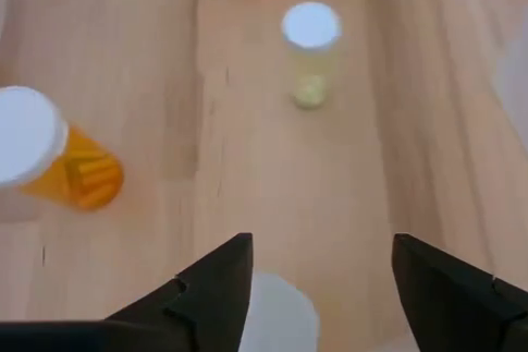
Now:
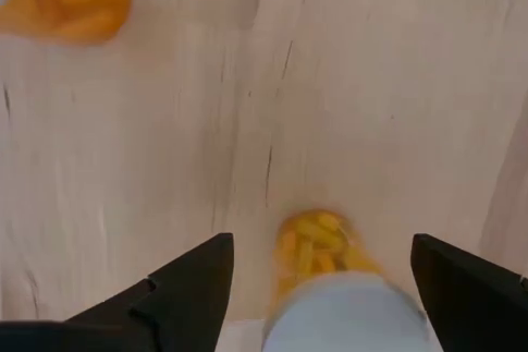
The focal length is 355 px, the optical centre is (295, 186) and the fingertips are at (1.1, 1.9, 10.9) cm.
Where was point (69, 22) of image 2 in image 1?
[86, 193]
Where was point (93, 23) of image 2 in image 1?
[100, 192]
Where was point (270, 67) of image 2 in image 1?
[208, 206]
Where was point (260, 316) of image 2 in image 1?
out of view
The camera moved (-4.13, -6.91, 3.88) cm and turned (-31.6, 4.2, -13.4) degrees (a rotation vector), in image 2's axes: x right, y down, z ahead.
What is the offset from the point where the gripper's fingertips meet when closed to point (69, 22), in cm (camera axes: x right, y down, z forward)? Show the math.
Match in image 1: (86, 193)
Lens distortion: small
Without the rotation = (86, 193) rotated by (31.6, -4.2, 13.4) degrees = (31, -99)
Parallax in y = -99 - 22 = -121 px
Pixels from centre = -99 - 186 = -285 px
Depth = (focal length * move down - pixels from centre * move ahead) / parallax = (355 * (-6.91) - (-285) * 3.88) / (-121) = (-2453.05 - (-1105.8)) / (-121) = -1347.25 / (-121) = 11.1 cm
Right of the camera ~ -7.2 cm
Down from the camera ~ -5.2 cm
Offset = (right, down, depth) - fingertips = (-7.2, -5.2, 11.1) - (1.1, 1.9, 10.9) = (-8.3, -7.1, 0.2) cm
Between the fingers? no
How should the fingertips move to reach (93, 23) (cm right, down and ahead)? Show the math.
Match in image 1: (100, 192)
Lens distortion: small
Without the rotation = (100, 192) rotated by (31.6, -4.2, 13.4) degrees = (50, -95)
Parallax in y = -95 - 23 = -118 px
Pixels from centre = -95 - 186 = -281 px
Depth = (focal length * move down - pixels from centre * move ahead) / parallax = (355 * (-6.91) - (-281) * 3.88) / (-118) = (-2453.05 - (-1090.28)) / (-118) = -1362.77 / (-118) = 11.5 cm
Right of the camera = (x - centre x) * depth / focal length = (93 - 295) * 11.5 / 355 = -6.5 cm
Down from the camera = (y - centre y) * depth / focal length = (23 - 186) * 11.5 / 355 = -5.3 cm
Offset = (right, down, depth) - fingertips = (-6.5, -5.3, 11.5) - (1.1, 1.9, 10.9) = (-7.6, -7.2, 0.6) cm
Between the fingers? no
